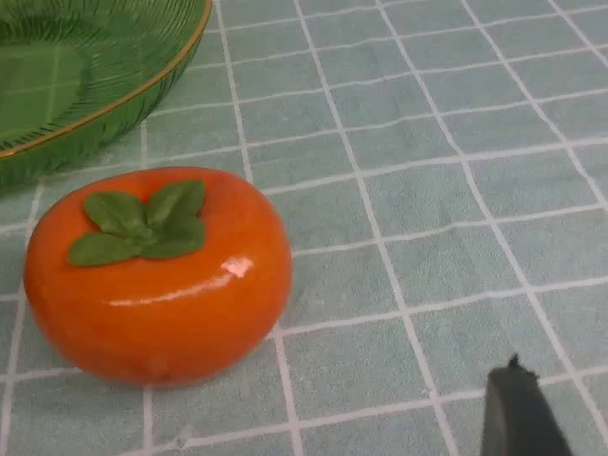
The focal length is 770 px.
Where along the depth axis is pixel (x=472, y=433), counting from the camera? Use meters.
0.245 meters.
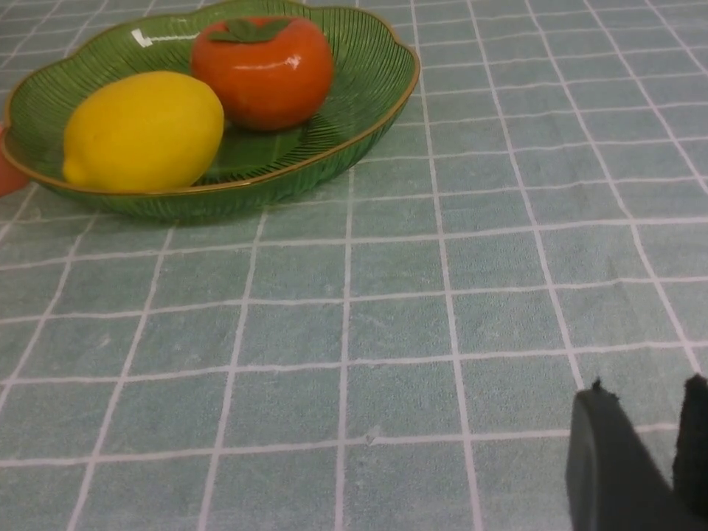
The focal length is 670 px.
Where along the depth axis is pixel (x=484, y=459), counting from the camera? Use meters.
0.244 meters.
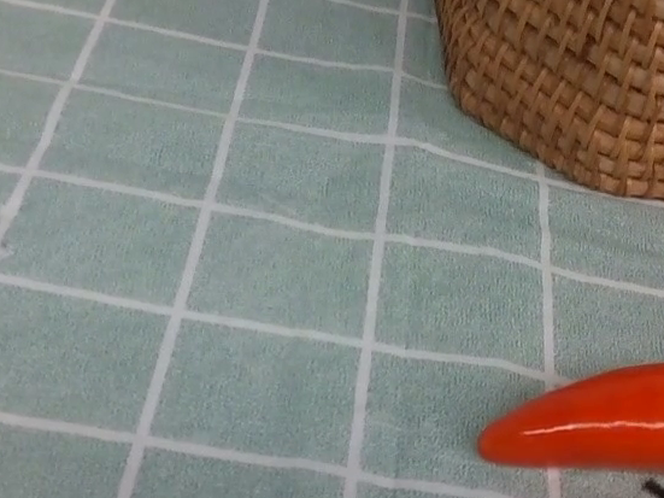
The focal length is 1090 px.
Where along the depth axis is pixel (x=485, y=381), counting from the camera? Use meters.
0.264 meters.
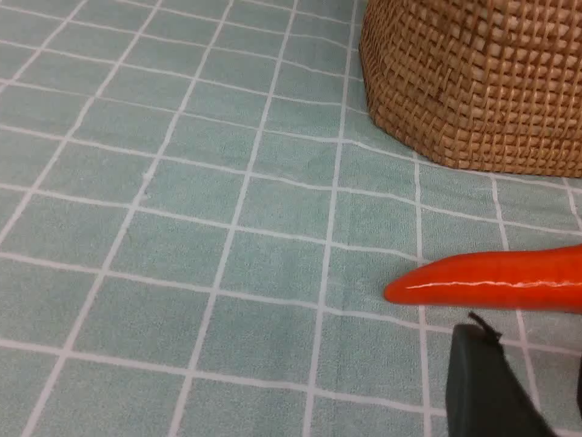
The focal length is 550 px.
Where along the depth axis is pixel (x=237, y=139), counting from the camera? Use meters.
0.313 meters.
